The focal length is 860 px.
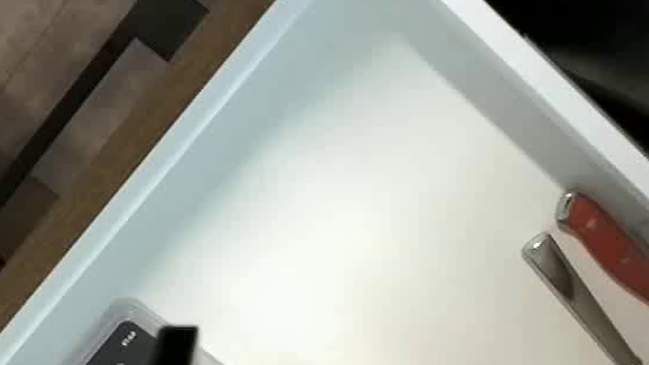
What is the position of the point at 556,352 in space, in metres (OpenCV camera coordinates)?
(0.146, 0.108, 0.548)

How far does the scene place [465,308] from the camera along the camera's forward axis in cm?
53.9

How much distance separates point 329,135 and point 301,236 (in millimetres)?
64

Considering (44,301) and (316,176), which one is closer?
(44,301)

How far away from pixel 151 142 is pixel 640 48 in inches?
15.91

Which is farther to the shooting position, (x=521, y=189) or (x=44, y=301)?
(x=521, y=189)

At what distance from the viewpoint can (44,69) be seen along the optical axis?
132.3 centimetres

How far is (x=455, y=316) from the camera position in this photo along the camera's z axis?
54.0cm

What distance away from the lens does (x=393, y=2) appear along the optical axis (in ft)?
1.585

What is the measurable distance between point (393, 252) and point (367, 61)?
0.381 feet

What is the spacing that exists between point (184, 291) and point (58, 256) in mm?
133

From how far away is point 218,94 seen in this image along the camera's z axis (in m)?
0.423

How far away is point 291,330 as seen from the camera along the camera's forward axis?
0.537 meters

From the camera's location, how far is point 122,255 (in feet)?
1.683

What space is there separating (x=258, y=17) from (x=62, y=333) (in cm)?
24.4

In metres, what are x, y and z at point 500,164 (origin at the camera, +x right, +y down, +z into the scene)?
(0.103, -0.009, 0.518)

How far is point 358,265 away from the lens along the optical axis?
20.85 inches

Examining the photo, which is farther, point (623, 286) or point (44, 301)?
point (623, 286)

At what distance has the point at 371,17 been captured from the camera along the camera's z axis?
495 mm

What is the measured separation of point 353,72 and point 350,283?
0.422 ft

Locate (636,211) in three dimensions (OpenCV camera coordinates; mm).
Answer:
(169, 17, 483)
